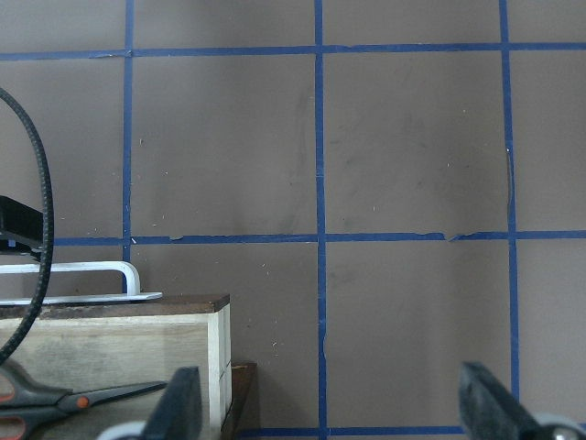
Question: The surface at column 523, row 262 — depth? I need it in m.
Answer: 0.529

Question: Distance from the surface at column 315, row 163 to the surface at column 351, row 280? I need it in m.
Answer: 0.152

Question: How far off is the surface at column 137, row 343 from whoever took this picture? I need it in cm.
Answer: 36.4

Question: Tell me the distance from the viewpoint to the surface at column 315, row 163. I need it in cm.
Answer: 53.4

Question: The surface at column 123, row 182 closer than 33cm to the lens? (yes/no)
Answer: no

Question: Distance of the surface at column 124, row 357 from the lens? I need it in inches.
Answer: 14.3

